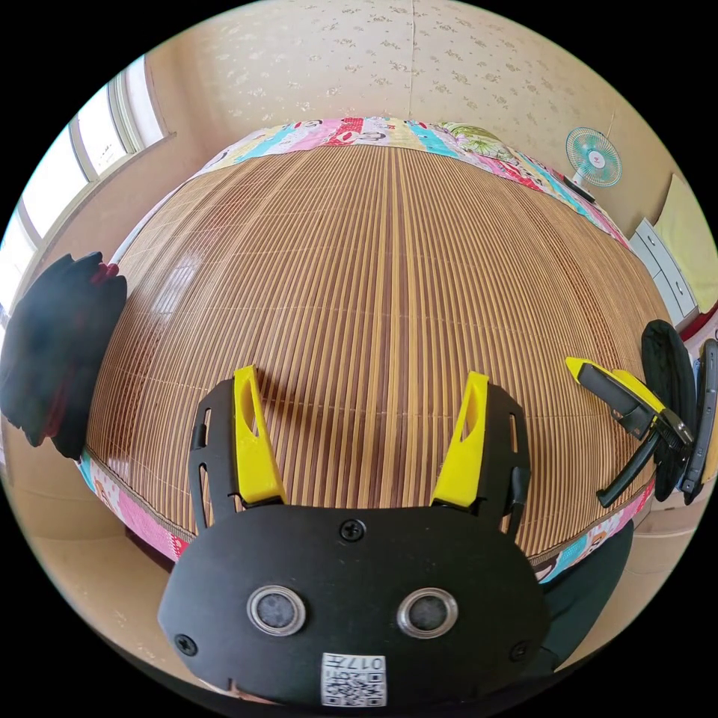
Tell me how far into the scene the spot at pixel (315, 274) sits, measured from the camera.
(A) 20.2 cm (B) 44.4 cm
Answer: (A) 20.2 cm
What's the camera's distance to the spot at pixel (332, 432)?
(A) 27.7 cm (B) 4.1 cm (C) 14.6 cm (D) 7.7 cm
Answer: (C) 14.6 cm
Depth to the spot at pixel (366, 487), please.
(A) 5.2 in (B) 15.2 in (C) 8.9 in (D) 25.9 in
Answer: (A) 5.2 in
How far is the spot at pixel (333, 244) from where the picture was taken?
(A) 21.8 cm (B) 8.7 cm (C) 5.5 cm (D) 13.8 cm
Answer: (A) 21.8 cm
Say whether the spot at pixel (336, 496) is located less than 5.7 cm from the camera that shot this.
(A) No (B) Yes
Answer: (A) No
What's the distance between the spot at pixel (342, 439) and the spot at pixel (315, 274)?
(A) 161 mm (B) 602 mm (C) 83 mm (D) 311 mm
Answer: (A) 161 mm
